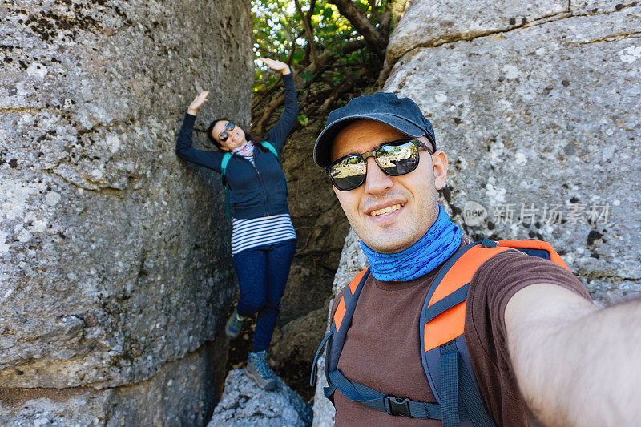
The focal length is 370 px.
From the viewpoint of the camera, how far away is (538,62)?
2.23 meters

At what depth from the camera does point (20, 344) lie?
196cm

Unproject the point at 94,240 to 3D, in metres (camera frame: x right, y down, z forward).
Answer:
(-1.32, 0.16, 2.16)

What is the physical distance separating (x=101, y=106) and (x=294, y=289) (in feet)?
9.66

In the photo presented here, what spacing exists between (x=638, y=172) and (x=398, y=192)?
56.3 inches

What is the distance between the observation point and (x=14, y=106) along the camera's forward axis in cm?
195

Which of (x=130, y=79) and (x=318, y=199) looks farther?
(x=318, y=199)

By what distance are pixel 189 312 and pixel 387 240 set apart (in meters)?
2.07

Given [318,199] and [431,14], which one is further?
[318,199]

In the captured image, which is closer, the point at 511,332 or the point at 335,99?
the point at 511,332

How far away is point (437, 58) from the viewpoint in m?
2.52

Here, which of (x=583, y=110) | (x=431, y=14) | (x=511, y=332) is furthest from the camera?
(x=431, y=14)

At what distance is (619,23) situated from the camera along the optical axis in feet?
7.02

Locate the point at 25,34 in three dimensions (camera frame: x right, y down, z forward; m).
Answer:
(-1.61, -0.97, 2.01)

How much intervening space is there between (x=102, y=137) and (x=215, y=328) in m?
1.74

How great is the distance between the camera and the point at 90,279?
2.12 metres

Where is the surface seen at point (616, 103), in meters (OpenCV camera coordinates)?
(1.58, -0.58, 1.97)

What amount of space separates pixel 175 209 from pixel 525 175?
7.50ft

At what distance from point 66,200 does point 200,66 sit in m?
1.52

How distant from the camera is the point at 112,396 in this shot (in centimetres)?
223

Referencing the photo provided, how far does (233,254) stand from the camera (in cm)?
294

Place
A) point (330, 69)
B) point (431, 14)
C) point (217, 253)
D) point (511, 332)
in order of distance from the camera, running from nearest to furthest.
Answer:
point (511, 332), point (431, 14), point (217, 253), point (330, 69)

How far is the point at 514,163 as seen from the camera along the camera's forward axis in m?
2.08
